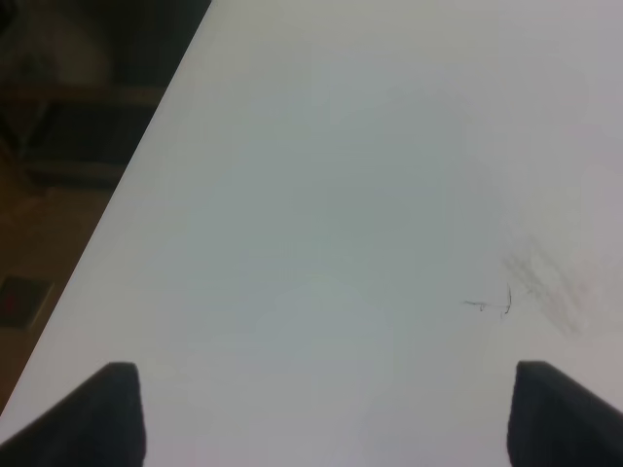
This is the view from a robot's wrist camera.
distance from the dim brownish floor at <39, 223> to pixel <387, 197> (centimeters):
135.3
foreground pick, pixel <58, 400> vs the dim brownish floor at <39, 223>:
pixel <58, 400>
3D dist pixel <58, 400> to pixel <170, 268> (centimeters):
11.1
